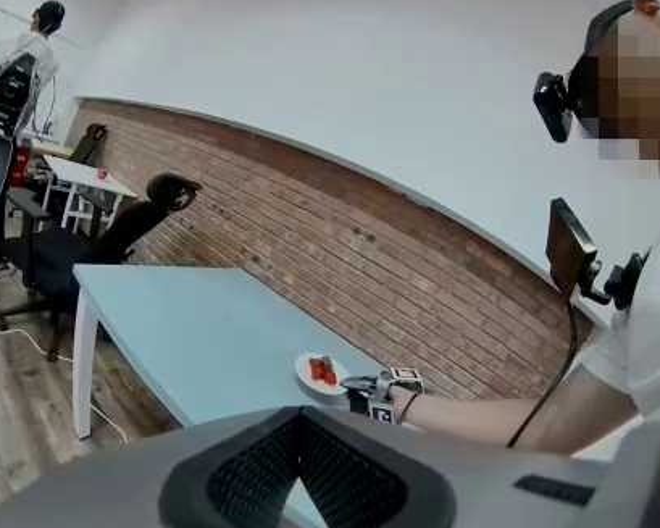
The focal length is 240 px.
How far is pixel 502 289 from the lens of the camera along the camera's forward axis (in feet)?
3.000

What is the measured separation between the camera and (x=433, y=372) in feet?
3.141

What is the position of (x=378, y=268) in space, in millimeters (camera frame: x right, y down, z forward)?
(207, 19, 1050)

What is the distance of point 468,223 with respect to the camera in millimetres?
858

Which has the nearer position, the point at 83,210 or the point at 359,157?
the point at 359,157

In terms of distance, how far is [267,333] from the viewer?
2.439ft

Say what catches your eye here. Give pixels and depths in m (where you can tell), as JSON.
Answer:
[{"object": "person", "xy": [49, 52]}, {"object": "black office chair", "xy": [104, 238], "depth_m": 0.723}, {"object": "brick wall", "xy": [313, 246], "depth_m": 1.129}]

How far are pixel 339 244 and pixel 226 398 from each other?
81.3 centimetres

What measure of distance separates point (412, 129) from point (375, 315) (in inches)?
30.27

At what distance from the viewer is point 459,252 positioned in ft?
3.181

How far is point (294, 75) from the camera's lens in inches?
41.31

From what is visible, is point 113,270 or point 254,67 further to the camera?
point 254,67

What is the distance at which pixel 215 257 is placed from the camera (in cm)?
126.8

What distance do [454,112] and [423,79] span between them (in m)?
0.197

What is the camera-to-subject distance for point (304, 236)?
3.750 feet

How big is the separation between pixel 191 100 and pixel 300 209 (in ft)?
3.360

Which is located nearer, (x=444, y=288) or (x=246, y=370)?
(x=246, y=370)

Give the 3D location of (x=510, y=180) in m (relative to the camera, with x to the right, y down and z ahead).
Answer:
(0.669, -0.318, 0.805)
